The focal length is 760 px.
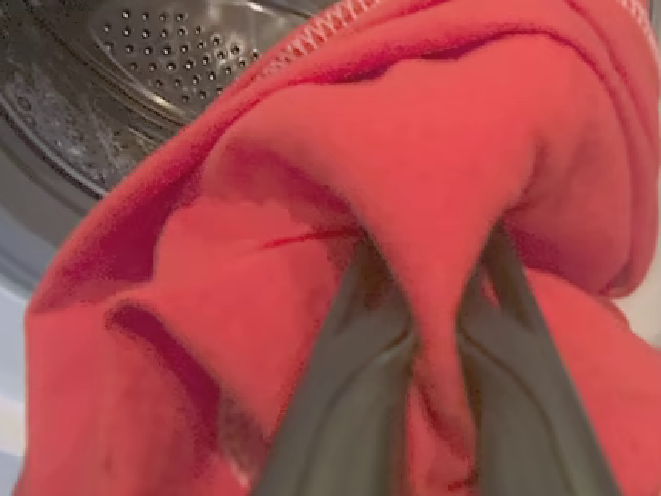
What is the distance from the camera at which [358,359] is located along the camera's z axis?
0.254 feet

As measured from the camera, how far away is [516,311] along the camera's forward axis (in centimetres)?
8.3

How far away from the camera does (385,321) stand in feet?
0.272

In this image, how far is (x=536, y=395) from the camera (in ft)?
0.238

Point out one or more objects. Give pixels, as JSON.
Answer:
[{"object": "clothes", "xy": [432, 119]}]

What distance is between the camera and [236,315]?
91 mm

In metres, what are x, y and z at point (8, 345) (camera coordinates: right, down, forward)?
(-0.153, 0.045, 0.405)

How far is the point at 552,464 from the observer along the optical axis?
6.7 centimetres

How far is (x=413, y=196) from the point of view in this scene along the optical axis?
87mm

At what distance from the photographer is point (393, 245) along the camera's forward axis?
85 millimetres

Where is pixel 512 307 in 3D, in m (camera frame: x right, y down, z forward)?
(0.020, 0.007, 0.083)
